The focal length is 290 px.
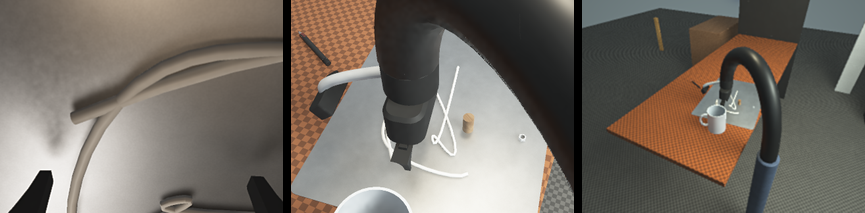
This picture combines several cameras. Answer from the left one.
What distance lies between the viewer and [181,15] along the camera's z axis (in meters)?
0.093

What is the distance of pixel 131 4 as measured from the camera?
9.1 cm

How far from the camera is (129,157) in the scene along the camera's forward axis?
12.8 centimetres

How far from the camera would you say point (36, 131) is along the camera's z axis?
0.388 feet

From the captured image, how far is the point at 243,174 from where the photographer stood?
0.135 metres

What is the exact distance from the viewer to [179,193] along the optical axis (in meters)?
0.143

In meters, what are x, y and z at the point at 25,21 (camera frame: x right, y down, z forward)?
(-0.037, -0.027, 0.093)

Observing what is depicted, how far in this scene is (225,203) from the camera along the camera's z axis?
148mm

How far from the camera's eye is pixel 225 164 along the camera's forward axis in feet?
0.431

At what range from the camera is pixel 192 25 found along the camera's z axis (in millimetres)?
95

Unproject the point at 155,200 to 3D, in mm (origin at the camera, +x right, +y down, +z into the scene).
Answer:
(7, 47, 145)
